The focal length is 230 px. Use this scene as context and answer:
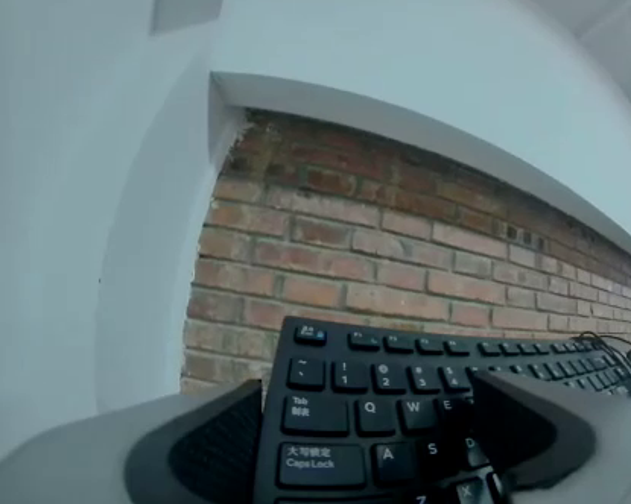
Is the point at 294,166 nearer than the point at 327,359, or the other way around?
the point at 327,359

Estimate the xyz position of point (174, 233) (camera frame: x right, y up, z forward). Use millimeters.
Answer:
(-247, 35, 387)

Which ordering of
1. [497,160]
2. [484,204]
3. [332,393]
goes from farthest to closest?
1. [484,204]
2. [497,160]
3. [332,393]

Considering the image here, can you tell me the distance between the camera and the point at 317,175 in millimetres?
490

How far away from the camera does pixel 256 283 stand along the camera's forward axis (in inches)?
17.33

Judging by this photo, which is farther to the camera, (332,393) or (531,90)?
(531,90)

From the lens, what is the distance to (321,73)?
36.1 cm

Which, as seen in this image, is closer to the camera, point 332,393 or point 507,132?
point 332,393

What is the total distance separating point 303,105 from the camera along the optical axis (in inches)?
16.73

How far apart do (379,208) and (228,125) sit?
0.376 m

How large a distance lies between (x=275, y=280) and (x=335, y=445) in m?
0.382

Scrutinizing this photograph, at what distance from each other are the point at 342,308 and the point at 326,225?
0.561ft

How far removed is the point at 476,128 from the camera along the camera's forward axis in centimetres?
35.7

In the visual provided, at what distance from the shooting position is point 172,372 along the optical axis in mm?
386

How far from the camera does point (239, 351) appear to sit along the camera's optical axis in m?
0.411

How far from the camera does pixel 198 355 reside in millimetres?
407

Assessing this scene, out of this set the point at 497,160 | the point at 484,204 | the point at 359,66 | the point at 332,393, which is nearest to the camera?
the point at 332,393

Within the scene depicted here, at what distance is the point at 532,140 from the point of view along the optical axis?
0.361 m

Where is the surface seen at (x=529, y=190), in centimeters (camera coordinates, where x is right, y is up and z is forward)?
(55.7, 18.2, 44.2)

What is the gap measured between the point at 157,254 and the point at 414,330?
0.490 m

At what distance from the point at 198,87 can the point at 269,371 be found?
525mm

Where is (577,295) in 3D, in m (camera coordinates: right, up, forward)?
(0.845, -0.127, 0.446)

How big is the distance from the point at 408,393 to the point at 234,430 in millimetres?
75
